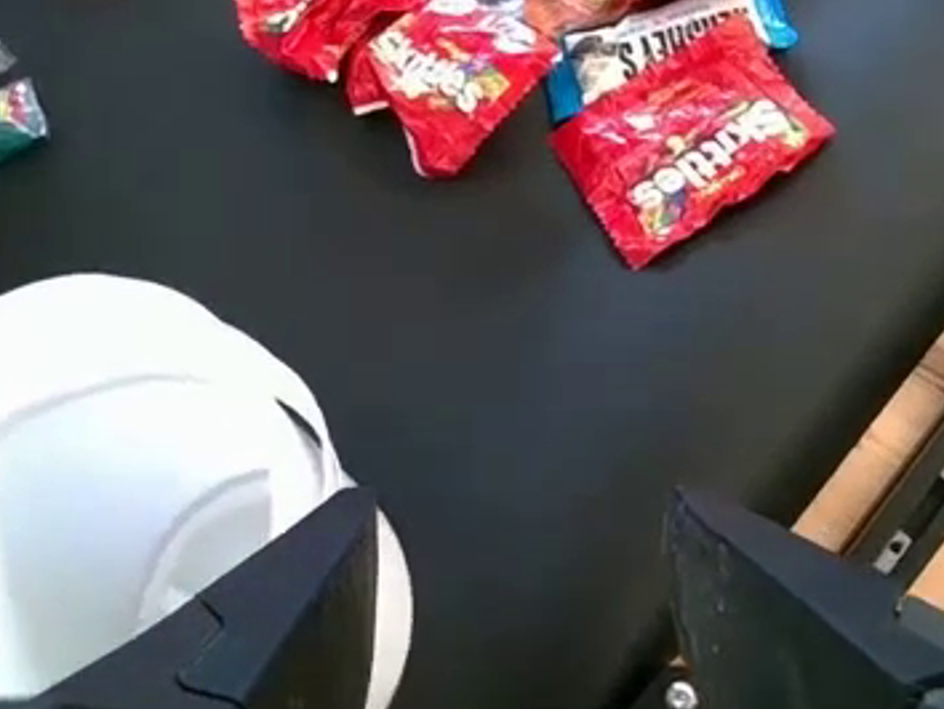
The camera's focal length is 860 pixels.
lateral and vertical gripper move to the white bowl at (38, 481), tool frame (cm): 13.8 to the left, 6.9 down
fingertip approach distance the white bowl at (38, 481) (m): 0.140
